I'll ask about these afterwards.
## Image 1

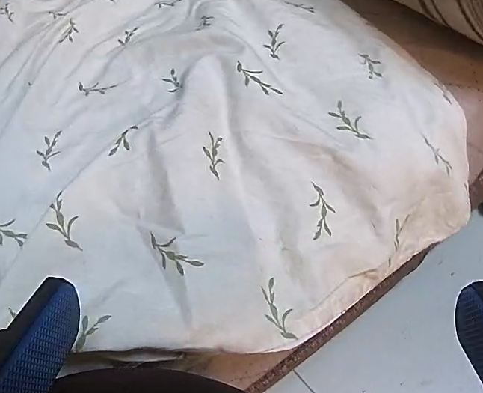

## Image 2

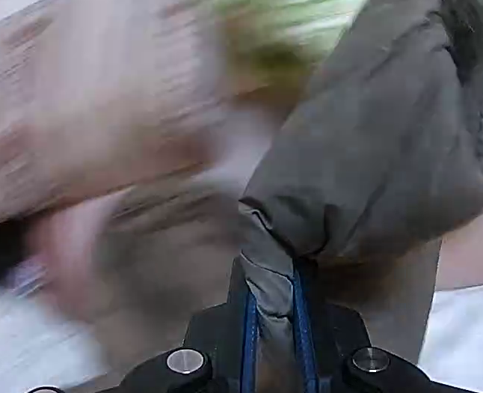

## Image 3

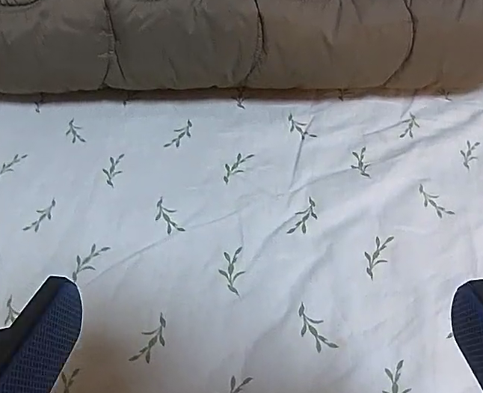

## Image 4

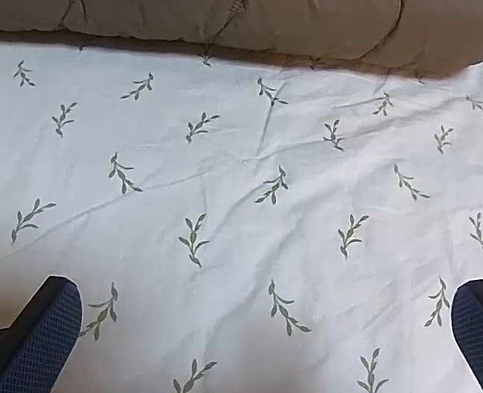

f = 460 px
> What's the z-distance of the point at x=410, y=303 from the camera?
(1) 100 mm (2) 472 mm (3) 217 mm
(3)
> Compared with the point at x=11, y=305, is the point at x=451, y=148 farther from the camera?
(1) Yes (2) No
(1)
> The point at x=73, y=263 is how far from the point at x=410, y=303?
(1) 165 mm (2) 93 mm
(1)
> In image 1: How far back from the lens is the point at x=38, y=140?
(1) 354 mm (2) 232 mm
(2)
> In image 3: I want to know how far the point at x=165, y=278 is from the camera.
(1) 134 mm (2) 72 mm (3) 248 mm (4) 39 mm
(3)
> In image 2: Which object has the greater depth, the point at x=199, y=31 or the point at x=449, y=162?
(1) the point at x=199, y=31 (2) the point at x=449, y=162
(1)
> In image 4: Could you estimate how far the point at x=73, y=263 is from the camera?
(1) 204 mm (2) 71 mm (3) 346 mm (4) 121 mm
(1)
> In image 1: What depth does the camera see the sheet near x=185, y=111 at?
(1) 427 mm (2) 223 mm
(2)
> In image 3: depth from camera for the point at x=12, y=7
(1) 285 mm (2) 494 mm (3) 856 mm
(1)
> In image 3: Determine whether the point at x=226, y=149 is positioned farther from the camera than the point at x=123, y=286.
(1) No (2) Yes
(2)
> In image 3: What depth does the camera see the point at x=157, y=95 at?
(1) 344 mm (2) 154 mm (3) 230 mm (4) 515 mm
(1)
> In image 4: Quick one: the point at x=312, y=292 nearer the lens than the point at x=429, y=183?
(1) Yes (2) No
(1)
